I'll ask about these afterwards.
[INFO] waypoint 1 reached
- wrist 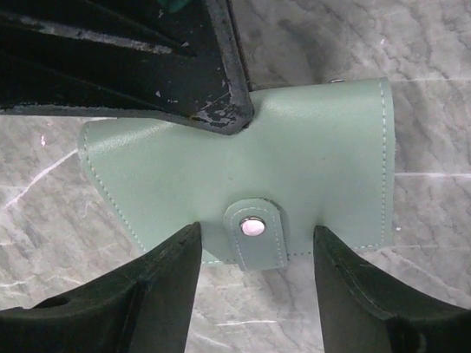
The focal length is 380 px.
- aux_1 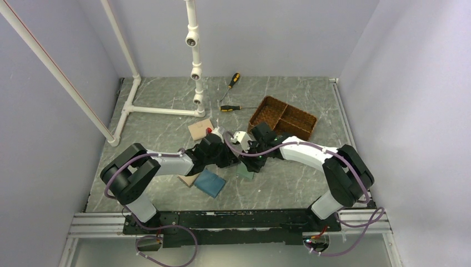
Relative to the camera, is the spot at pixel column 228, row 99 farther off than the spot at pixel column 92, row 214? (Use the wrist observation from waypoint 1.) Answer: no
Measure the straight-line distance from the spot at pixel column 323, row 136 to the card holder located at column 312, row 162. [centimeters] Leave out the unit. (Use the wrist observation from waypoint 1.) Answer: 1
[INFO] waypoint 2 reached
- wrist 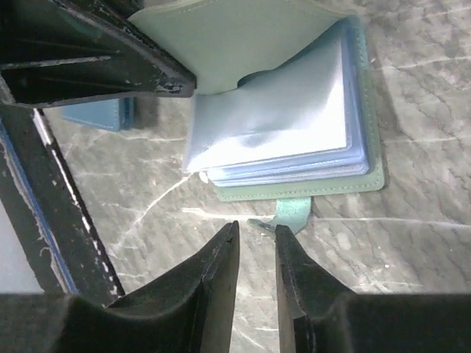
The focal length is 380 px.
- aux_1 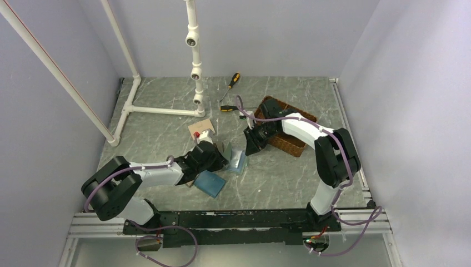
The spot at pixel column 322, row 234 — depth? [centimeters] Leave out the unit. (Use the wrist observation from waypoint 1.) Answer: 13
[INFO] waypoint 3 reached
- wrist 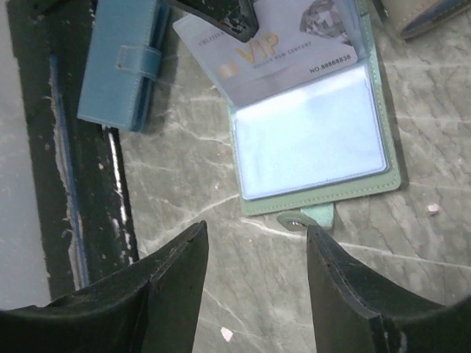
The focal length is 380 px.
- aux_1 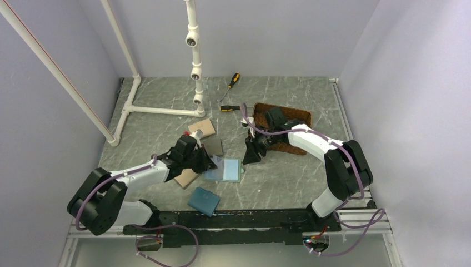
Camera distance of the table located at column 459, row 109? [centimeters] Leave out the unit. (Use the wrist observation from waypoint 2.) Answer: 16
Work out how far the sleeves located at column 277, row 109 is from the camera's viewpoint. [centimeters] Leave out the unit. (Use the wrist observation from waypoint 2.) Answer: 18
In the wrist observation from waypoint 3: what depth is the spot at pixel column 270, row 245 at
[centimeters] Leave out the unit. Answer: 24
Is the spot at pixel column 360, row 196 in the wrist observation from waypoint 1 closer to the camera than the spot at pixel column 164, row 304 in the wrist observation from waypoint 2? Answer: no
